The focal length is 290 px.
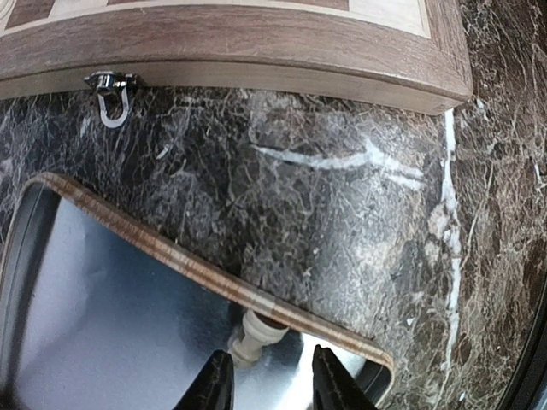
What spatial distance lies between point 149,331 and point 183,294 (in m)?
0.023

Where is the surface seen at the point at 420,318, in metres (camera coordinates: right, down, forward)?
(0.068, 0.050, 0.112)

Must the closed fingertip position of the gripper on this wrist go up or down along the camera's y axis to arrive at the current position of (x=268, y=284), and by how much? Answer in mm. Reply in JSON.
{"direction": "up", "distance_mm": 24}

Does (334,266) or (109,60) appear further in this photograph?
(334,266)

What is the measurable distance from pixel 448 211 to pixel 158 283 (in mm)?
126

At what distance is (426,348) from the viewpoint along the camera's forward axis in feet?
0.367

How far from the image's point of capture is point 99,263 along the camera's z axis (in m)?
0.106

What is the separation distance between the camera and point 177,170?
109 mm

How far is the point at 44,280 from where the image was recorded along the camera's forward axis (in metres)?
0.104

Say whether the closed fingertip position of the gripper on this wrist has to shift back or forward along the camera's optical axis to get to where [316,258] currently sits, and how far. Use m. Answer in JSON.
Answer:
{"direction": "forward", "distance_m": 0.018}

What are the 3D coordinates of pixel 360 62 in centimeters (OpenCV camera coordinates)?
(3.1, -4.8, 8.7)

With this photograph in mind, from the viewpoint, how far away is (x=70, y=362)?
104 mm

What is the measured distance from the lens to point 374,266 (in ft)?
0.365

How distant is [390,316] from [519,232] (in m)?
0.088

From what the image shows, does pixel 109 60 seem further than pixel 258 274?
No

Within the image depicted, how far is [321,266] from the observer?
0.110 m

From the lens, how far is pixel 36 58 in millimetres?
82

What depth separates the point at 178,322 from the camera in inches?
4.19

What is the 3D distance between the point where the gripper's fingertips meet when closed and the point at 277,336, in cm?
1.0

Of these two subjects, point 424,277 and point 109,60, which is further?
point 424,277

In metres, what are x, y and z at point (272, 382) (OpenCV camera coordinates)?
(0.003, 0.073, 0.107)

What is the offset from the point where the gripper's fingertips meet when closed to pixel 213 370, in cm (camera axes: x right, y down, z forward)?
(-1.8, -0.5, -1.5)

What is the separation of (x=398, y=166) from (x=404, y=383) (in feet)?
0.334

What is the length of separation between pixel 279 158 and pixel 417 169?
59mm

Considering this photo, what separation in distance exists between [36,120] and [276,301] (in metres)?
0.136
